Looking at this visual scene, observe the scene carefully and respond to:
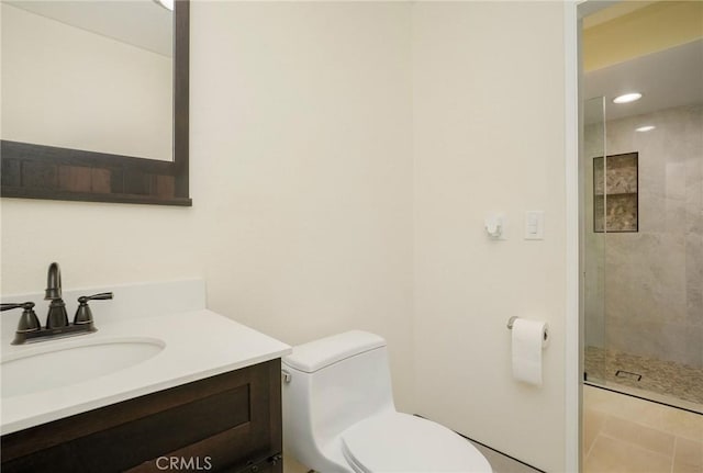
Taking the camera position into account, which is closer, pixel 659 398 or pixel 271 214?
pixel 271 214

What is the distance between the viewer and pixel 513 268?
1690 millimetres

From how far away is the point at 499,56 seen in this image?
5.63 ft

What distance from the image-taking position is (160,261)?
1.16m

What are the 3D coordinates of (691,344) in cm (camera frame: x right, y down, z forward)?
(270, 85, 283)

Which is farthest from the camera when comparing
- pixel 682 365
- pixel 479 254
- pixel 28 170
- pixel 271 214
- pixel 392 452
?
pixel 682 365

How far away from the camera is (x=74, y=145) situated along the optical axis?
3.35 feet

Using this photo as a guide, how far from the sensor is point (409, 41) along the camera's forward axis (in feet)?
6.68

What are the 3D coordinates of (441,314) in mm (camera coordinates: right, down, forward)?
(490, 427, 1947)

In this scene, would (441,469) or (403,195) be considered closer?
(441,469)

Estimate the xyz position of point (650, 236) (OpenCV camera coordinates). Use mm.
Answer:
(2544, 0, 3025)

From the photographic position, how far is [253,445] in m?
0.79

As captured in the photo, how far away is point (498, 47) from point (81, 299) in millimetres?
1945

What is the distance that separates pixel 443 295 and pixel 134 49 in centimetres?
170

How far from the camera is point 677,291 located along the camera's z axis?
9.50ft

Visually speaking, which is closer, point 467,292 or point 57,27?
point 57,27

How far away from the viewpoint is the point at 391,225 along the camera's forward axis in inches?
75.7

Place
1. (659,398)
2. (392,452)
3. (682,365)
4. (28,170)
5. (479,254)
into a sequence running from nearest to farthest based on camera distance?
(28,170) → (392,452) → (479,254) → (659,398) → (682,365)

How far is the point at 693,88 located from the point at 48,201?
3725mm

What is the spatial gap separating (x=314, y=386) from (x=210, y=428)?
1.70 ft

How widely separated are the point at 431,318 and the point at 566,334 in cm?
66

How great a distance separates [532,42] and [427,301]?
1.36m

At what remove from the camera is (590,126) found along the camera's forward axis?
2234 mm
